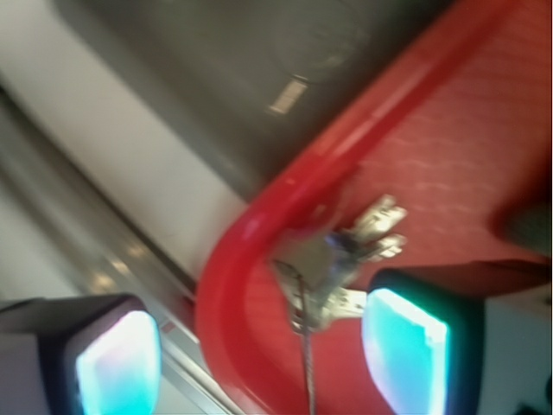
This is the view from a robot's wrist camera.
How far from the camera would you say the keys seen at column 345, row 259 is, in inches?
4.2 in
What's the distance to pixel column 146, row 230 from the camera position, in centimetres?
13.0 cm
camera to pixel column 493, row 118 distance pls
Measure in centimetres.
9.6 cm
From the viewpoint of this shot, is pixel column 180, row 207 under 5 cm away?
No
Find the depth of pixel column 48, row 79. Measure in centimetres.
12.7 cm
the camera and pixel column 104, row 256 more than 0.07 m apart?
Yes
